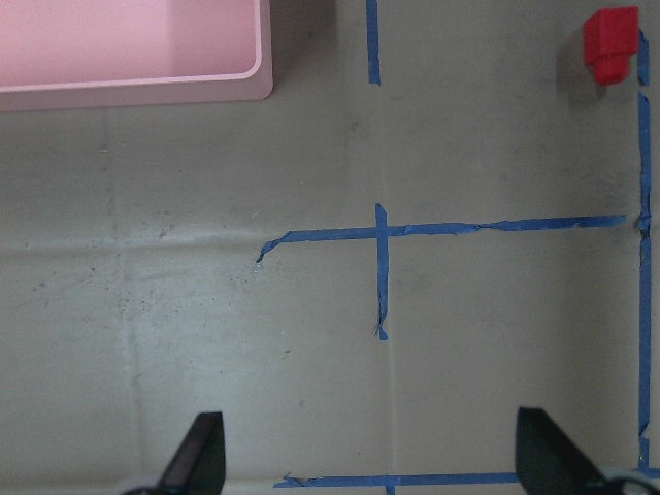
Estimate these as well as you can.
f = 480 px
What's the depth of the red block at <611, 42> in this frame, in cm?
The red block at <611, 42> sits 39.4 centimetres from the camera.
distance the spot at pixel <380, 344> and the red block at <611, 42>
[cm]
As the crow flies, the spot at pixel <380, 344> to the red block at <611, 42> is 32.7 centimetres.
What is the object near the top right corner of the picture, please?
It is a small red block-like object with a narrower part at its lower end.
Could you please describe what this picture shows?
The picture looks down on a worn, pale surface marked with strips of blue tape, with a pink container at the top left, a red object at the top right and two dark gripper fingers at the bottom edge.
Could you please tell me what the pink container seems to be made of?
It seems to be made of plastic.
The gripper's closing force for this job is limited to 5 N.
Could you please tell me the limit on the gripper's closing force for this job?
The closing force is limited to 5 N.
